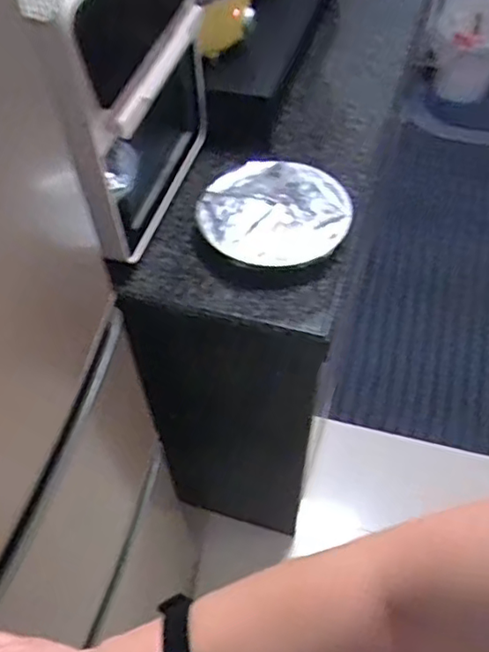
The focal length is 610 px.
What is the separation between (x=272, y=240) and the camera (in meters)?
0.813

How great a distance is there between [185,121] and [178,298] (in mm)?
304

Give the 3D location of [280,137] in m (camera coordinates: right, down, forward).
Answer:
(0.054, -0.287, 0.971)

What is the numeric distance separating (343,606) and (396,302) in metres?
1.561

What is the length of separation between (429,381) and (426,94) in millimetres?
919

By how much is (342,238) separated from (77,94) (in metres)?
0.371

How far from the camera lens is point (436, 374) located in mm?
1842

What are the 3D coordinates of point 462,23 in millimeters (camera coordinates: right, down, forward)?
(677, -942, 2041)

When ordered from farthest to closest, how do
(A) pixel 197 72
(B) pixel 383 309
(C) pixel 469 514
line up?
(B) pixel 383 309
(A) pixel 197 72
(C) pixel 469 514

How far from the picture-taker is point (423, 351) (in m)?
1.843

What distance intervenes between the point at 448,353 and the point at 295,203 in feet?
3.744

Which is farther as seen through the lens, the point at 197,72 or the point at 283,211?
the point at 197,72

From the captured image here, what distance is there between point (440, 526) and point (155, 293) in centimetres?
55.9

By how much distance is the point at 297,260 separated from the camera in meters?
0.809

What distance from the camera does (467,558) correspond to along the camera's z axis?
32.1 cm

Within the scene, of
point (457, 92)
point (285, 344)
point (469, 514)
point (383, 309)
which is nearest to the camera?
point (469, 514)

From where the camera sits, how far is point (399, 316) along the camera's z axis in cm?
181.4

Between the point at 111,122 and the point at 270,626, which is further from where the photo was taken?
the point at 111,122

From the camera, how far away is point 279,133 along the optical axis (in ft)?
3.172

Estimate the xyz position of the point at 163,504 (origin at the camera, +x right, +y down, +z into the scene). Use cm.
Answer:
(-16.8, 37.1, 124.3)

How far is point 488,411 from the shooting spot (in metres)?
1.867

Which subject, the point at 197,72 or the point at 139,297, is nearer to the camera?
the point at 139,297

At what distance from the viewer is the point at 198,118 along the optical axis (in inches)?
37.68
